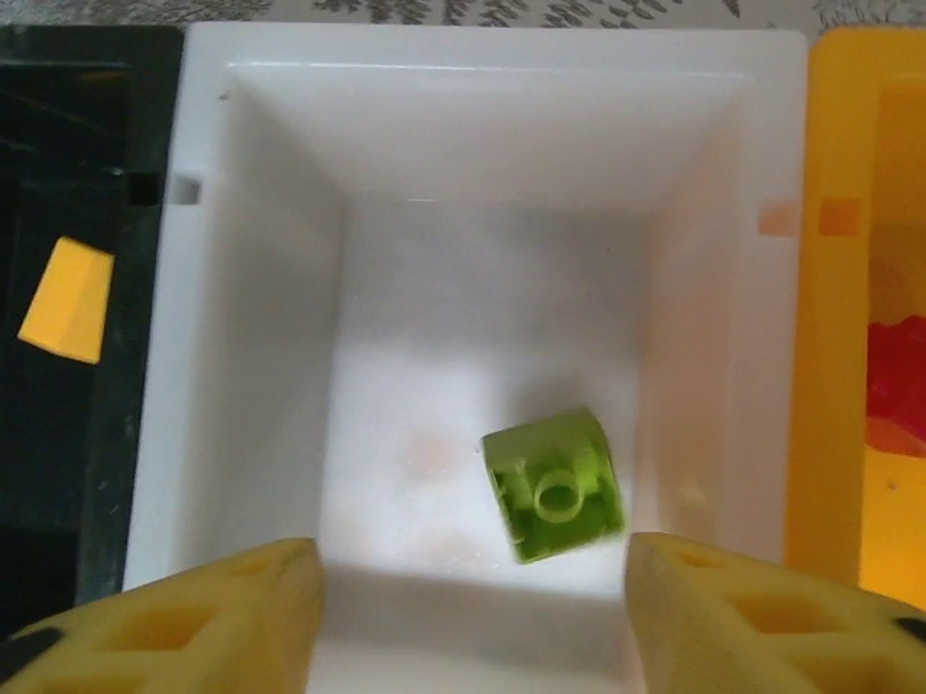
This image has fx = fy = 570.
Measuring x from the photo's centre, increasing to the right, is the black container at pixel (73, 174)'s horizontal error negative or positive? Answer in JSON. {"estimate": "negative"}
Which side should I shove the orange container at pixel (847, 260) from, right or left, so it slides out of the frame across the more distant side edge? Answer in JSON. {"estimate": "right"}
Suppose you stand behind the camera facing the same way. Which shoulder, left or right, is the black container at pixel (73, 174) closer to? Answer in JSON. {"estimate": "left"}
